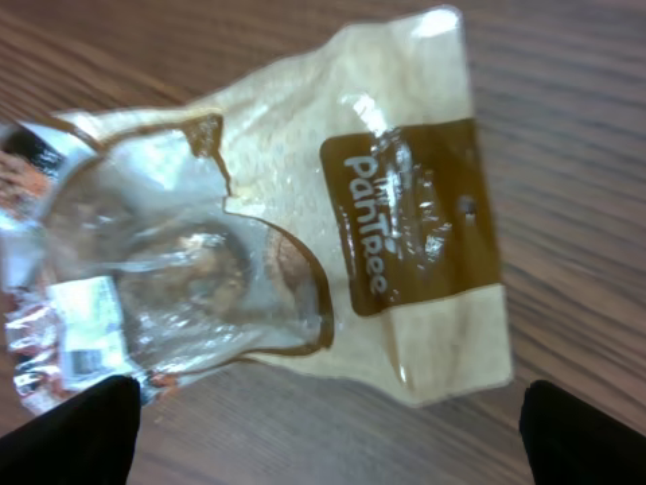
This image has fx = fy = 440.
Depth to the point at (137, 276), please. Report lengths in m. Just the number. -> 0.203
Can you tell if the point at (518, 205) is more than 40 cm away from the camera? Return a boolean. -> false
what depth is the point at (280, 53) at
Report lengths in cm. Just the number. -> 19.1
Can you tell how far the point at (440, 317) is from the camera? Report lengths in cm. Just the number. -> 18.8
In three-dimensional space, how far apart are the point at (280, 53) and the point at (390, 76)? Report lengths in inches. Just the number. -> 2.0
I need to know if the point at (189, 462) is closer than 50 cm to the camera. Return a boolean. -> true
